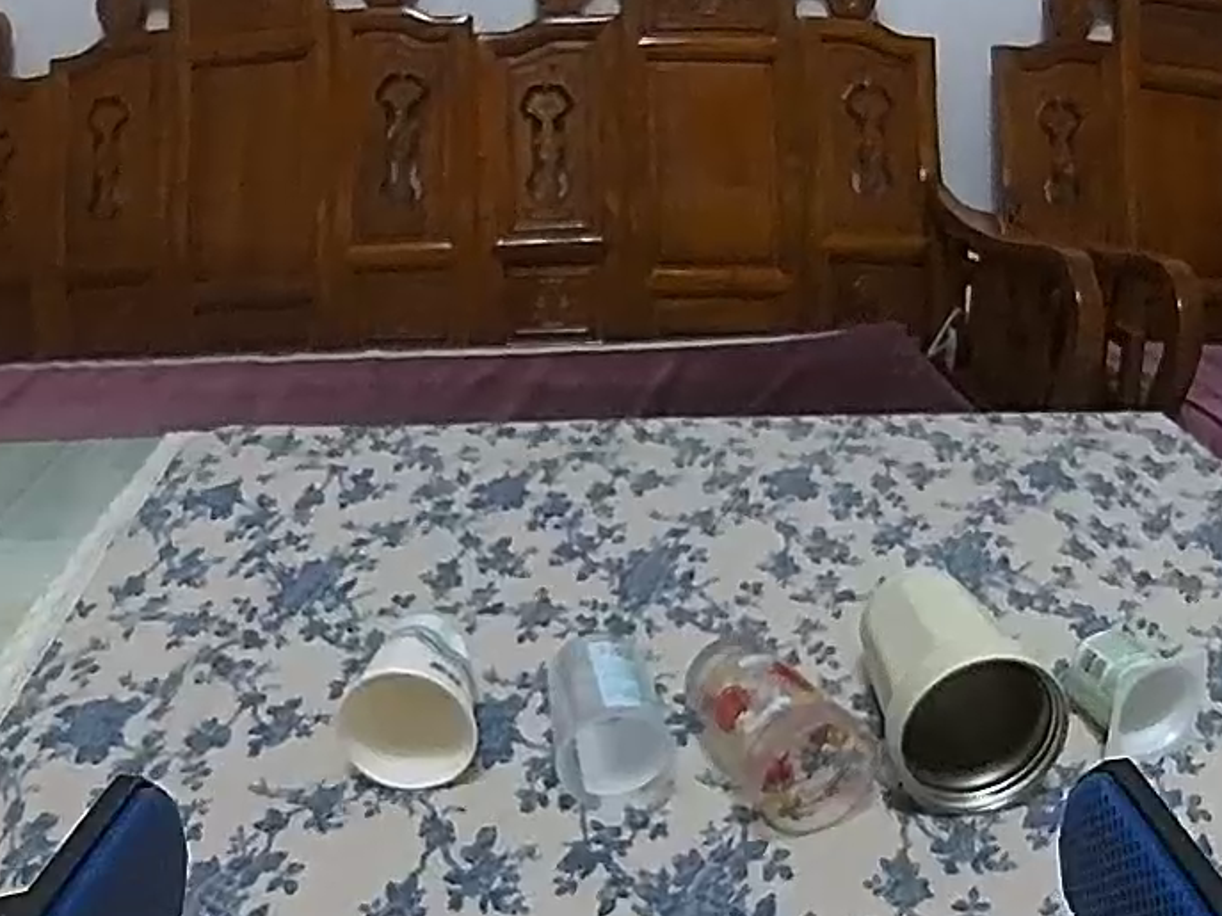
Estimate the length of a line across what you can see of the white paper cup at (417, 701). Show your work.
Physical span ≈ 6.8 cm
Edge pixels: (341, 704), (474, 699)
Span in the image = √((474 - 341)² + (704 - 699)²) = 133 px
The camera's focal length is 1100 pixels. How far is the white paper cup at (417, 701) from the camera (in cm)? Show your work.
Distance = focal length · physical span / span in the image = 1100 · 6.8 / 133 = 56.2 cm
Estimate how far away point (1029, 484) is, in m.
0.88
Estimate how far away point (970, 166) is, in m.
1.67
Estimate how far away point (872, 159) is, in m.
1.59
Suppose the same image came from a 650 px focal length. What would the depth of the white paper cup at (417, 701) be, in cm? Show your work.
Distance = focal length · physical span / span in the image = 650 · 6.8 / 133 = 33.2 cm
